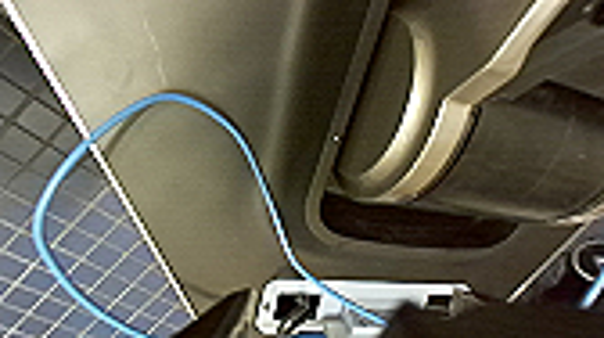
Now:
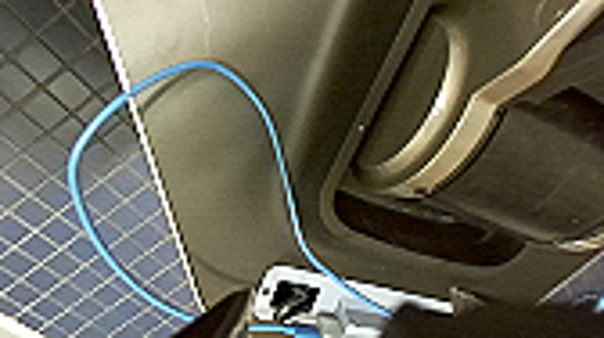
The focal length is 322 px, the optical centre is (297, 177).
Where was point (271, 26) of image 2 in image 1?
[227, 44]
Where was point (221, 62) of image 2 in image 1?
[180, 92]
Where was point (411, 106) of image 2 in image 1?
[384, 112]
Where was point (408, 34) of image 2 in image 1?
[370, 36]
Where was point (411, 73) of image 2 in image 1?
[380, 76]
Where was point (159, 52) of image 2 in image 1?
[113, 90]
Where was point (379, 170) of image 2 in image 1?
[362, 180]
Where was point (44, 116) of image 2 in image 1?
[18, 152]
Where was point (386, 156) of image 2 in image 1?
[365, 167]
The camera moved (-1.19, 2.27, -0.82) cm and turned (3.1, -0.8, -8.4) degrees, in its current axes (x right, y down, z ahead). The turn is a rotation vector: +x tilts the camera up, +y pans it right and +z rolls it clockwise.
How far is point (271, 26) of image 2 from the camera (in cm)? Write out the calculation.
In image 1: (227, 44)
Lens distortion: small
Corrected for the turn = (227, 44) rotated by (-3.1, 0.8, 8.4) degrees = (252, 56)
Disparity in y = 56 - 26 = 30 px
Pixels from centre = 56 - 177 = -121 px
Depth = (focal length * move down - pixels from centre * move ahead) / disparity = (322 * 2.27 - (-121) * (-0.82)) / 30 = (730.94 - 99.22) / 30 = 631.72 / 30 = 21.1 cm
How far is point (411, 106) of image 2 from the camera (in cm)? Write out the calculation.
In image 1: (384, 112)
Lens distortion: small
Corrected for the turn = (384, 112) rotated by (-3.1, 0.8, 8.4) degrees = (395, 143)
Disparity in y = 143 - 106 = 37 px
Pixels from centre = 143 - 177 = -34 px
Depth = (focal length * move down - pixels from centre * move ahead) / disparity = (322 * 2.27 - (-34) * (-0.82)) / 37 = (730.94 - 27.88) / 37 = 703.06 / 37 = 19.0 cm
